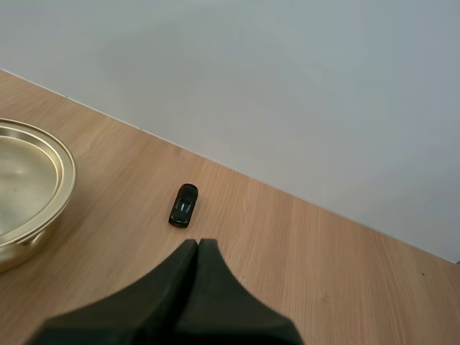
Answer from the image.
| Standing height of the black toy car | 2.0 cm |
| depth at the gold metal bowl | 27.8 cm |
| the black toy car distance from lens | 37.2 cm |
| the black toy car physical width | 2.7 cm |
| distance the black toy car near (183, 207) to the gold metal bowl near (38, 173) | 16.7 cm |
